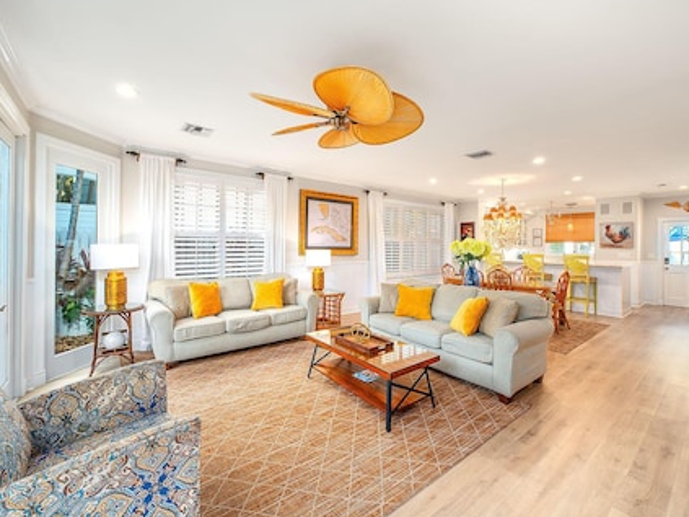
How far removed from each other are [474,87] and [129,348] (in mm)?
4131

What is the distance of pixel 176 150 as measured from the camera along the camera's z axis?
4.47m

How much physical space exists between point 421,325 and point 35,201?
3844 mm

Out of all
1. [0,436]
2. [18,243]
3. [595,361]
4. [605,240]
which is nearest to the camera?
[0,436]

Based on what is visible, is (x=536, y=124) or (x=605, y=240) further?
(x=605, y=240)

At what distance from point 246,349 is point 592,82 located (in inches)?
168

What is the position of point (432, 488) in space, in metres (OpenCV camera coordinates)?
(0.49, 1.25, 1.92)

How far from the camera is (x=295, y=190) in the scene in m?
5.80

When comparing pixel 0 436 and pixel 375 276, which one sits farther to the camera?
pixel 375 276

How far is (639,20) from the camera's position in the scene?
174cm

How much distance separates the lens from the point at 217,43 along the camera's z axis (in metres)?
2.06

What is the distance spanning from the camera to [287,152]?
14.6ft

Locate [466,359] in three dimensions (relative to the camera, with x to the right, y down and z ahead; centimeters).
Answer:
(111, 90, 312)

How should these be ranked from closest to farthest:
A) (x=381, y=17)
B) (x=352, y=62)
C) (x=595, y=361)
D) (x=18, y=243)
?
(x=381, y=17)
(x=352, y=62)
(x=18, y=243)
(x=595, y=361)

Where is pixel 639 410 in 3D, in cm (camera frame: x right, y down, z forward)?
(239, 122, 277)

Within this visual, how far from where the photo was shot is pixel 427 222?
8133 mm

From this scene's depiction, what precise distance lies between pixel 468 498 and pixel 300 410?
1.38m

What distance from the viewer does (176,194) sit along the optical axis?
4579mm

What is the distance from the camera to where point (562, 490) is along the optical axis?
74.5 inches

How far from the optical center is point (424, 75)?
2373mm

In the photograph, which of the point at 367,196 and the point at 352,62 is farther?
the point at 367,196

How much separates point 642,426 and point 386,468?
78.6 inches

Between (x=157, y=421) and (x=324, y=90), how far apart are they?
6.28 feet
